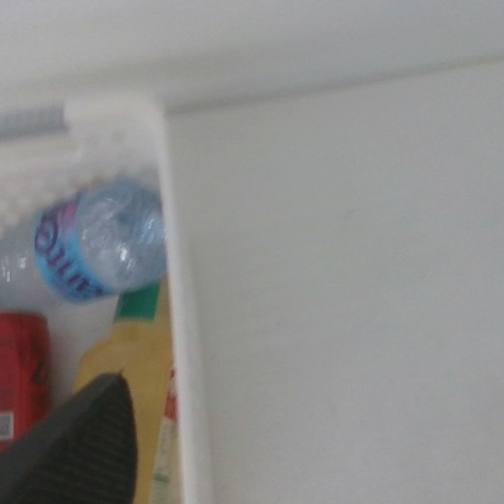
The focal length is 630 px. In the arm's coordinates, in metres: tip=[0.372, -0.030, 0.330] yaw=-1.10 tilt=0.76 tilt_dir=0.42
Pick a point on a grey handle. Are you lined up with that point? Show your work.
Grey handle: at (2, 129)
Going straight down, the gripper lands at: (300, 488)
Offset right in the image ≈ -0.165 m
Offset up in the image ≈ 0.191 m
Image right, in the arm's axes = (cos(yaw), sin(yaw)) = (cos(-1.10), sin(-1.10)) = (0.454, -0.891)
Image up, in the arm's axes = (-sin(yaw), cos(yaw)) = (0.891, 0.454)
Move = offset right × image right + offset up × image up = -0.165 × (0.454, -0.891) + 0.191 × (0.891, 0.454) = (0.095, 0.234) m
Target = tip + move = (0.372, -0.030) + (0.095, 0.234) = (0.467, 0.204) m
Distance to move = √(0.095² + 0.234²) = 0.253 m
Lined up (within 0.02 m)? 0.253 ≥ 0.02, so no
